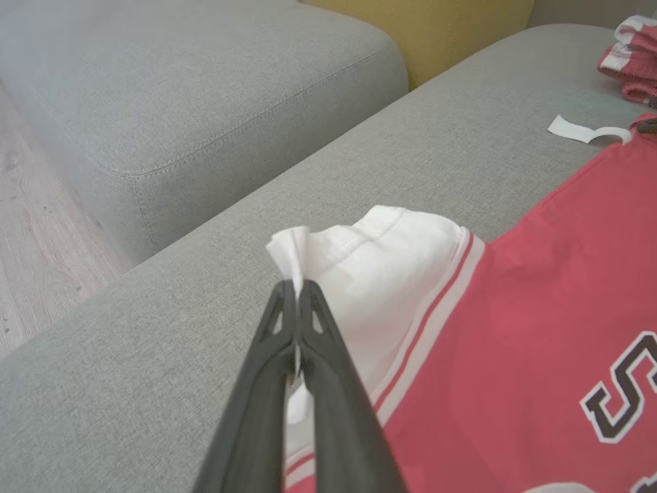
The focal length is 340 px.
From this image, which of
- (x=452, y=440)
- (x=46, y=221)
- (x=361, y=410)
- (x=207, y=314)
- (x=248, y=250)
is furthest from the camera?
(x=46, y=221)

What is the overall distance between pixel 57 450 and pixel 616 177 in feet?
1.351

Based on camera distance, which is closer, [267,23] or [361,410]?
[361,410]

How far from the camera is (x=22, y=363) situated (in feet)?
0.696

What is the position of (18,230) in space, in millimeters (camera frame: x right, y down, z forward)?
(-818, -45, 792)

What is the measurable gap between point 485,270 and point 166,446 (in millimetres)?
206

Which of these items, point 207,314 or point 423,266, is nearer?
point 423,266

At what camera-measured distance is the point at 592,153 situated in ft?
0.958

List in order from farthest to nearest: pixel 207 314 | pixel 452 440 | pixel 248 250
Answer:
pixel 248 250
pixel 207 314
pixel 452 440

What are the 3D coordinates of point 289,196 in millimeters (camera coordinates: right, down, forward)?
(-35, -44, 297)

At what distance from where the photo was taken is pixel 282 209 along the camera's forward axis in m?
0.284

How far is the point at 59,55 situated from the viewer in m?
0.571

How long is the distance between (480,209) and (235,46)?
0.473m

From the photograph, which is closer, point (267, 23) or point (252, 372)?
point (252, 372)

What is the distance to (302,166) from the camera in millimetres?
336

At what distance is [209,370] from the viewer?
7.38 inches

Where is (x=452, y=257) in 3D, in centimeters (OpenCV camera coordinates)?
(6.4, 0.6, 18.1)

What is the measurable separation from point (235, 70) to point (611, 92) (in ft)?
1.485

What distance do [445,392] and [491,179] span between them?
179mm

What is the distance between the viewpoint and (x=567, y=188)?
10.08 inches

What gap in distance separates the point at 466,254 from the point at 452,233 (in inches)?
0.99

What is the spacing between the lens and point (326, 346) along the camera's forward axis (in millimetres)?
77

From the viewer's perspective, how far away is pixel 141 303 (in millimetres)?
232
